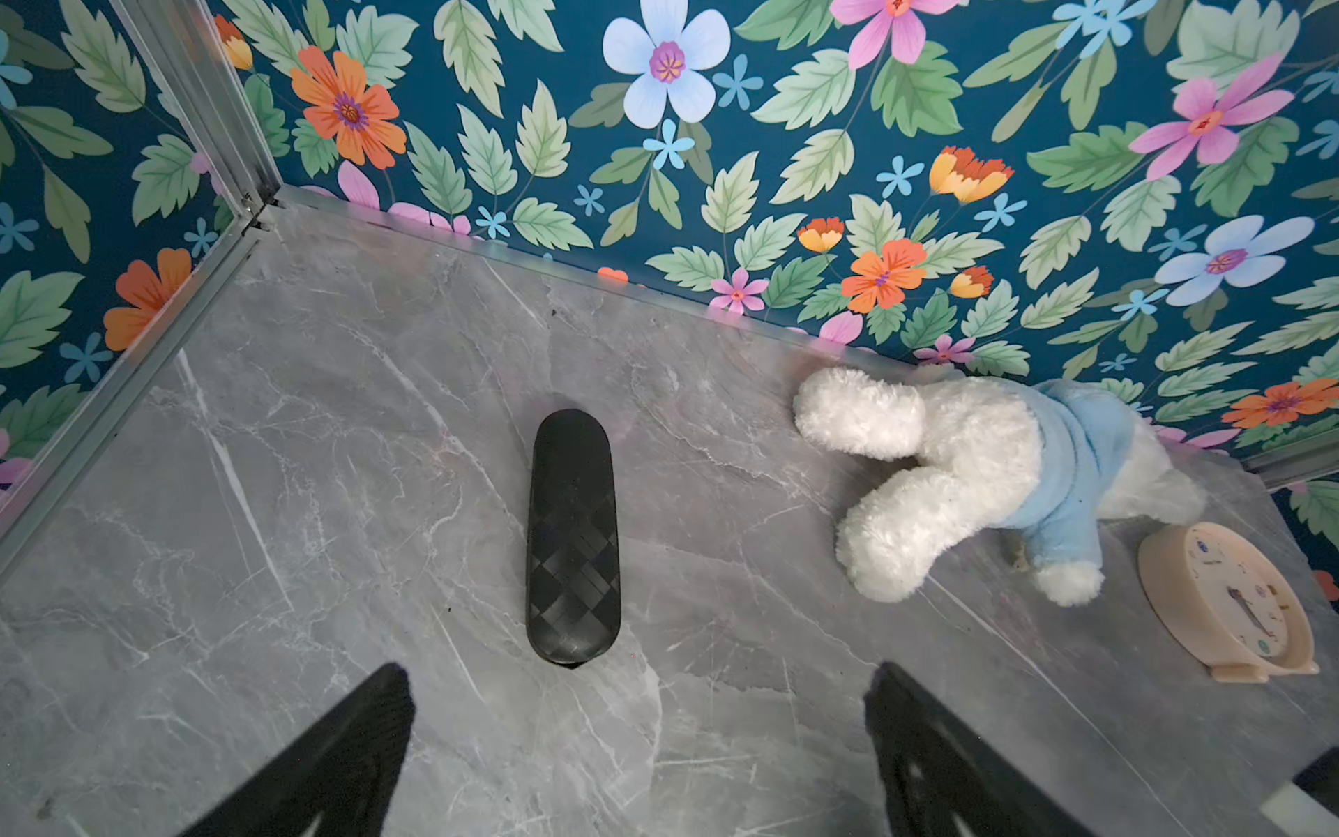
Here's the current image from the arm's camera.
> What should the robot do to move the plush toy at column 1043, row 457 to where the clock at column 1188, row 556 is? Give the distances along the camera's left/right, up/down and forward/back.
Right 20.5 centimetres, then down 9.1 centimetres, then forward 8.4 centimetres
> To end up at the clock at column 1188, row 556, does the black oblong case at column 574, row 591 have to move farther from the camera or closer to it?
Farther
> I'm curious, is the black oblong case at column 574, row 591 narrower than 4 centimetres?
No
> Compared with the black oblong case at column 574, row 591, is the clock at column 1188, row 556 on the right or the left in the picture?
Right
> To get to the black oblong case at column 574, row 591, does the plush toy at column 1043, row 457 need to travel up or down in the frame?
Down
